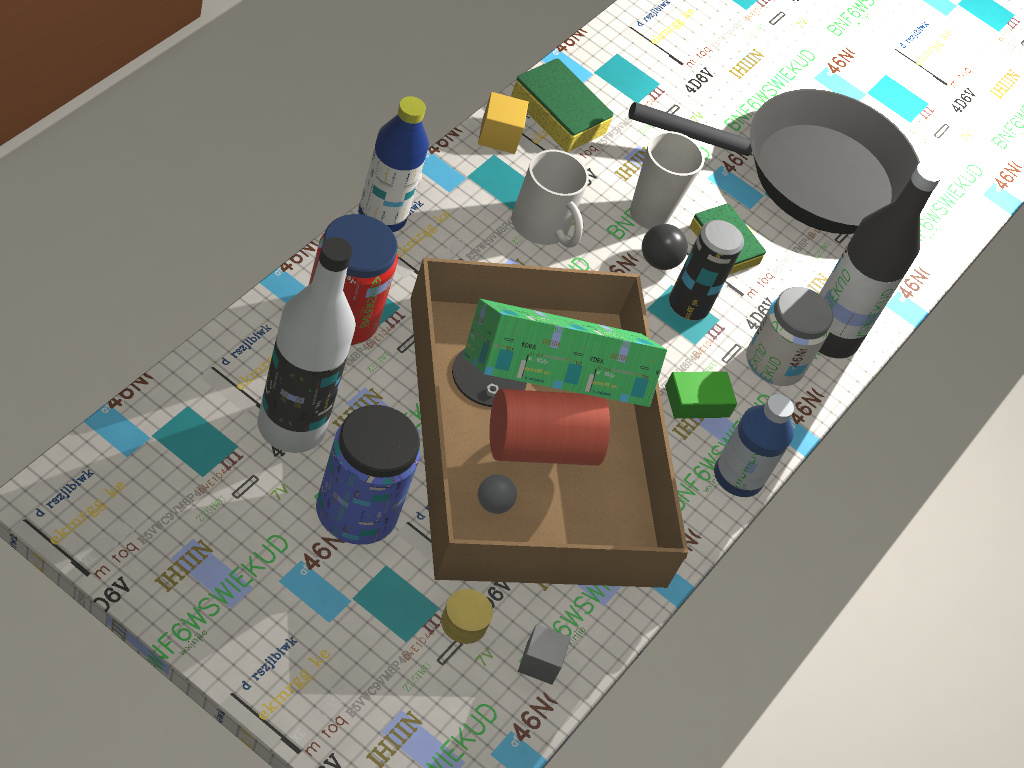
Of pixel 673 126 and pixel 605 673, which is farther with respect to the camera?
pixel 673 126

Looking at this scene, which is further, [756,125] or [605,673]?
[756,125]

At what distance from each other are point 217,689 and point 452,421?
1.408ft

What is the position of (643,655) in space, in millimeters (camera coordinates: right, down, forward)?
(197, 406, 2848)

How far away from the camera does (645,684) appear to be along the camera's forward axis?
2.82 meters

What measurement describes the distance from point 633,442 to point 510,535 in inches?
8.13

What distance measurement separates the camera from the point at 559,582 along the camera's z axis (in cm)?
204.5

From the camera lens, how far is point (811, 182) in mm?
2506

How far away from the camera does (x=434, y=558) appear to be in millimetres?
2020

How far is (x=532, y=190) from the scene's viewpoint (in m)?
2.28

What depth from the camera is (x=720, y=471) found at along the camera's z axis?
85.43 inches

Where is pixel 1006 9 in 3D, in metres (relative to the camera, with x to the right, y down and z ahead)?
(0.736, -0.557, 2.833)

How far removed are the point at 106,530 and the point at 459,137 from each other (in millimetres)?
735

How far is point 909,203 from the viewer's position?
2149 millimetres

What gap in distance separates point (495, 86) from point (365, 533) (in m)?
1.66

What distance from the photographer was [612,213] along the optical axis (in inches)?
94.17

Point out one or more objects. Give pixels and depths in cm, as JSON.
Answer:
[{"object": "bottle", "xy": [309, 356], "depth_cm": 192.9}, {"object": "cube", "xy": [544, 654], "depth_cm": 194.6}]
